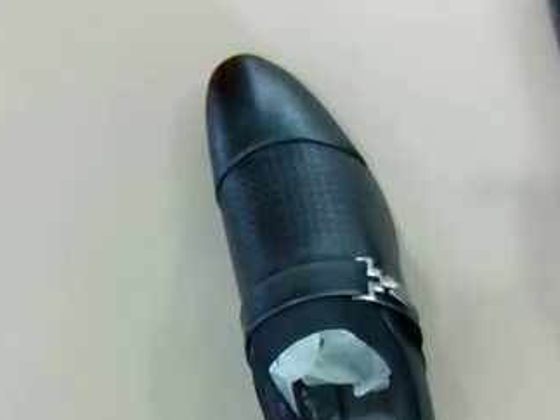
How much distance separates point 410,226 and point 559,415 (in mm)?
141

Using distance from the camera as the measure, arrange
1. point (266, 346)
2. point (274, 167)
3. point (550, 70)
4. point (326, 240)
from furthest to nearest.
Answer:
1. point (550, 70)
2. point (274, 167)
3. point (326, 240)
4. point (266, 346)

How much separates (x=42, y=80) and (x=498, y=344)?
344mm

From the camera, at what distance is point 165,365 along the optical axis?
14.83 inches

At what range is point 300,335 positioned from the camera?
0.27 meters

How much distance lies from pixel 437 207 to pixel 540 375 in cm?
11.3

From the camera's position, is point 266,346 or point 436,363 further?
point 436,363

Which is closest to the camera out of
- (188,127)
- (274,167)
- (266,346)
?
(266,346)

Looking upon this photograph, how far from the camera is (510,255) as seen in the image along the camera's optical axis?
13.60 inches

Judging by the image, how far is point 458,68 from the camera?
1.192 feet

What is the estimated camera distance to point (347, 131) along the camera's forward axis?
372 millimetres

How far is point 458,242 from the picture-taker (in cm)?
35.2

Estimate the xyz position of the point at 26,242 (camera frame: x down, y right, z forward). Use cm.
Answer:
(1.9, -17.2, 40.5)

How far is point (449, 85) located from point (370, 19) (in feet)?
0.21

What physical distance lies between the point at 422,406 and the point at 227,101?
0.634 feet

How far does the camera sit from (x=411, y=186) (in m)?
0.36

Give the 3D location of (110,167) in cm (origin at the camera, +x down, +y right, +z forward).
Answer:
(-2.9, -10.9, 39.9)

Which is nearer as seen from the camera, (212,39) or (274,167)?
(274,167)

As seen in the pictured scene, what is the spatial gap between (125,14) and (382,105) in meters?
0.18

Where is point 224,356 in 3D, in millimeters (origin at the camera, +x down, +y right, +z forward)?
(88, -33, 370)

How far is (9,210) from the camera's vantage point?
410 mm

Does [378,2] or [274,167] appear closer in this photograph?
[274,167]

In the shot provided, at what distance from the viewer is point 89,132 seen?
1.326ft
